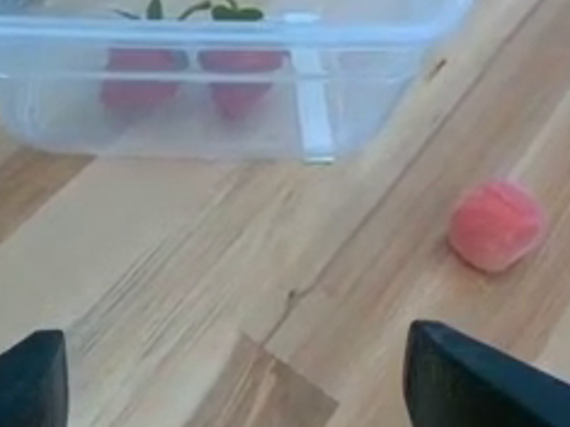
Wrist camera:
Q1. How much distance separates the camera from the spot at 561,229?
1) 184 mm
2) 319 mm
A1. 2

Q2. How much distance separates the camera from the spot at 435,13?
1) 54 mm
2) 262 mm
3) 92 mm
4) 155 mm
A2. 2

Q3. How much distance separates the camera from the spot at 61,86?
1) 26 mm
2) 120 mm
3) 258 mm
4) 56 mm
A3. 3

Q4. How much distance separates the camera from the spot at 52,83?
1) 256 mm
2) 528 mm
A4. 1

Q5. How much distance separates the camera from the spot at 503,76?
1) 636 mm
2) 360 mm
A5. 2

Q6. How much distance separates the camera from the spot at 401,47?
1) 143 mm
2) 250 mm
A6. 2

